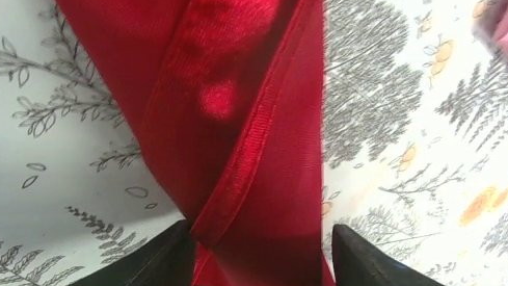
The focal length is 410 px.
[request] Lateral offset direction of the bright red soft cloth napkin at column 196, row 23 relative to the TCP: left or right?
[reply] left
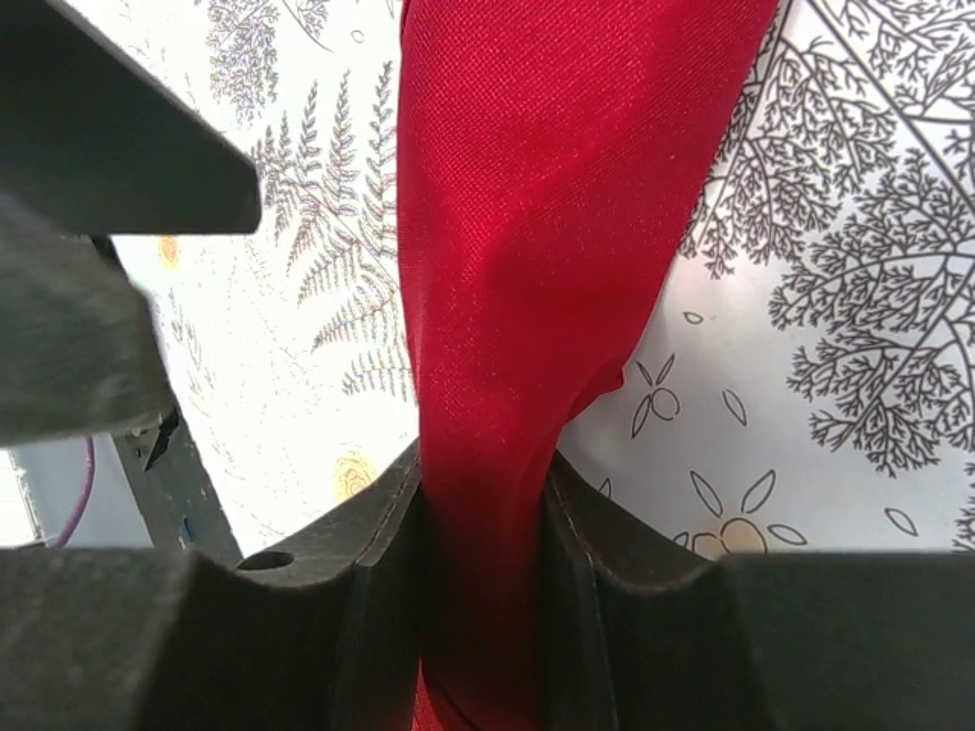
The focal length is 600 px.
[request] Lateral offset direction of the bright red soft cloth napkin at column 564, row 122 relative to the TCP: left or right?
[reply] right
